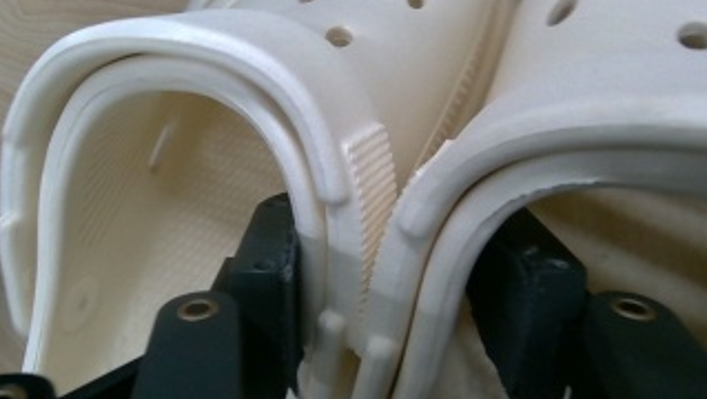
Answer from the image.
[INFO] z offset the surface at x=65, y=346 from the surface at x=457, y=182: 6.6 centimeters
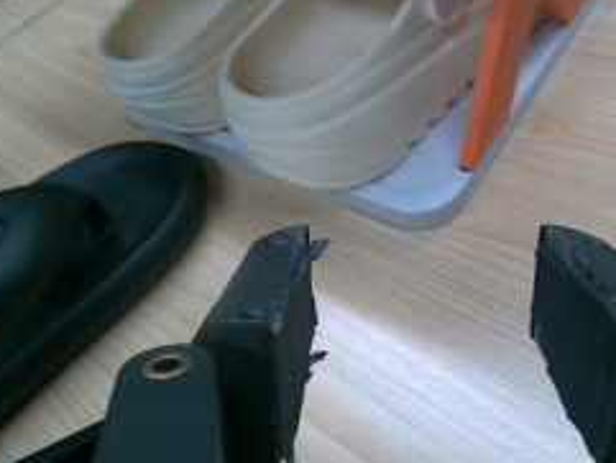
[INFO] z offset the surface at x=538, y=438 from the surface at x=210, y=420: 11.6 centimeters
